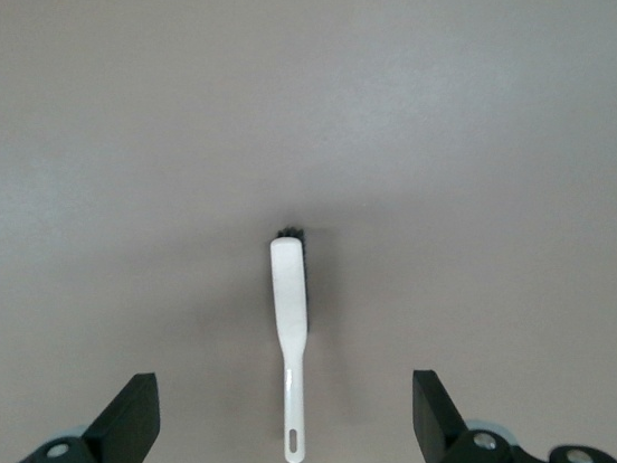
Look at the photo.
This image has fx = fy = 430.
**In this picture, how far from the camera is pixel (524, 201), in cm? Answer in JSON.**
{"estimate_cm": 53.9}

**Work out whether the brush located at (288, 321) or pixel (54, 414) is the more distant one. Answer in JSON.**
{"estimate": "pixel (54, 414)"}

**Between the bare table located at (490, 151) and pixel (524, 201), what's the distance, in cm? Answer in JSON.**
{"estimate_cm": 7.8}

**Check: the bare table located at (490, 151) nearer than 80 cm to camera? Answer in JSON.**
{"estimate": true}

